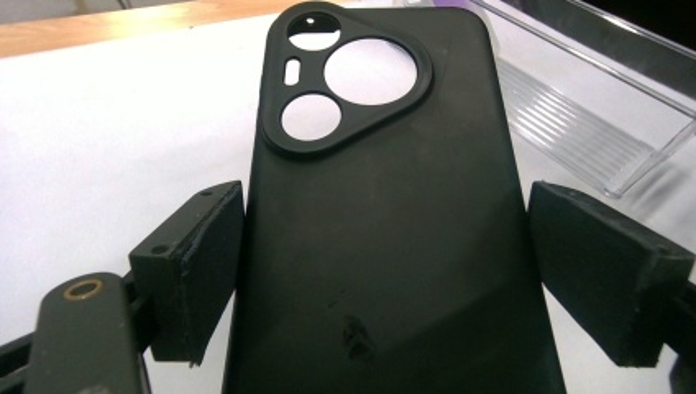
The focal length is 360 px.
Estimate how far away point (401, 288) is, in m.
0.080
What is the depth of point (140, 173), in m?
0.212
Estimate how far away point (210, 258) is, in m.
0.071
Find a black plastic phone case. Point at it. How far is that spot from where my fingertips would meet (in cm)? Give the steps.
Where the fingertips would meet: pixel (379, 203), depth ~ 11.2 cm
Black plastic phone case: pixel (389, 304), depth ~ 7.9 cm
Ahead = object depth - fingertip depth = 7.9 - 11.2 = -3.3 cm
Right of the fingertips ~ -0.1 cm
Down from the fingertips ~ 2.2 cm
Straight-line distance = sqrt(ahead**2 + right**2 + down**2) = sqrt((-3.3)**2 + (-0.1)**2 + 2.2**2) = 4.0 cm
